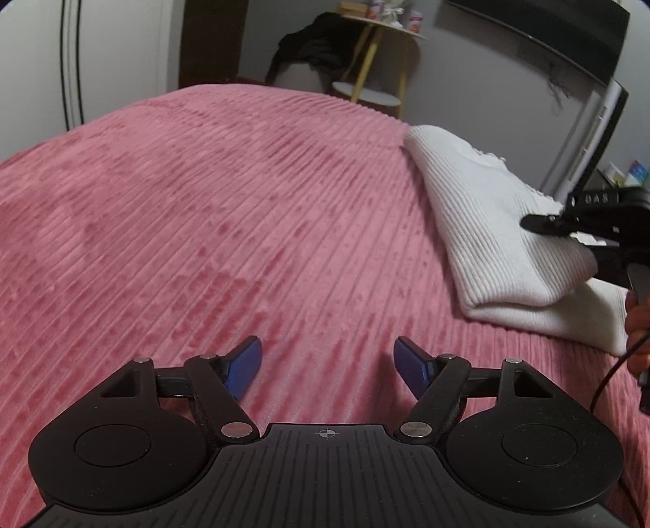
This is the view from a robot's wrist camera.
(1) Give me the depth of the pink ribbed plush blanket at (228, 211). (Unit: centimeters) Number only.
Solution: 22.9
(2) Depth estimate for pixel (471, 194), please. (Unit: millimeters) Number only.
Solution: 247
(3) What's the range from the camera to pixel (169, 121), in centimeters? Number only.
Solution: 32.2
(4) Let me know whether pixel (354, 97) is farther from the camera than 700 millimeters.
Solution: yes
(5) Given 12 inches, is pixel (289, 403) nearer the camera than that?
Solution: yes
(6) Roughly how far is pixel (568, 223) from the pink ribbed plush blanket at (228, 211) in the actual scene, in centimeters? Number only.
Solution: 26.9
